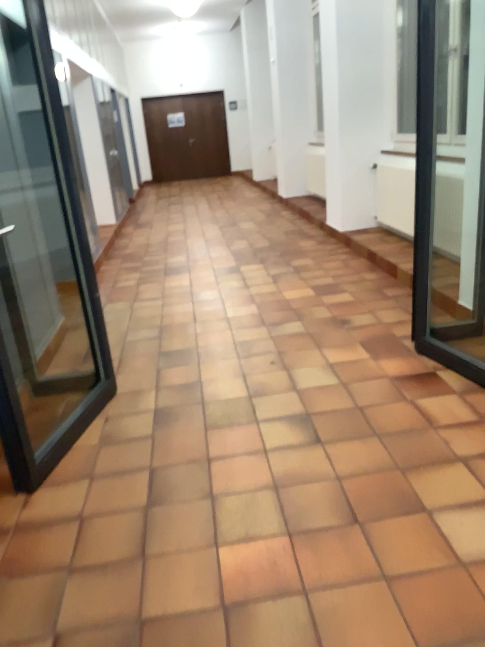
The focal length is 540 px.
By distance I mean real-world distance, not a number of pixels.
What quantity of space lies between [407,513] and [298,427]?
0.70 meters

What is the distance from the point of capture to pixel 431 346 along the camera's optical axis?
10.0 feet

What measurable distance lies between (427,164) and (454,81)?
6.22 ft

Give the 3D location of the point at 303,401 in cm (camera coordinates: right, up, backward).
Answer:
(31, -43, -273)

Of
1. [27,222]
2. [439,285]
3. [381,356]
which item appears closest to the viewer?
[27,222]

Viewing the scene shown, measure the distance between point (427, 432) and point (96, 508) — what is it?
1.41 metres

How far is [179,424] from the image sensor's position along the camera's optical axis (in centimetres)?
263

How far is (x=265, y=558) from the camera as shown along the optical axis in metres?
1.76

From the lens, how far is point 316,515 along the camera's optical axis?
6.36ft

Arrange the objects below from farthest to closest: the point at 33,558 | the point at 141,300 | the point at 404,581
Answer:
1. the point at 141,300
2. the point at 33,558
3. the point at 404,581

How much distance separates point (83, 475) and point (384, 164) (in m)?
3.92

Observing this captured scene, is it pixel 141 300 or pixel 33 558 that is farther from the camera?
pixel 141 300

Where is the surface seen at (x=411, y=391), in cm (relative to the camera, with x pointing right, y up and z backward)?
(85, -38, -272)

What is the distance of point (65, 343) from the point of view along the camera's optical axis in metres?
3.58

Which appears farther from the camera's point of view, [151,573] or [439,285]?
[439,285]

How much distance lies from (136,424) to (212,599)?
3.81 ft

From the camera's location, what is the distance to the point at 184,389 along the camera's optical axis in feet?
9.81

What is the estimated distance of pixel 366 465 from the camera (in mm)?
2182

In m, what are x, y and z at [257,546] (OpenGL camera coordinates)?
(0.05, -0.77, -1.82)

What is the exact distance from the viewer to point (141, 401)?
289 centimetres

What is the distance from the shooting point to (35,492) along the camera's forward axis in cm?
221

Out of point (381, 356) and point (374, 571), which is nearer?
point (374, 571)

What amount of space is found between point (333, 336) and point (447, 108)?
2.25 m
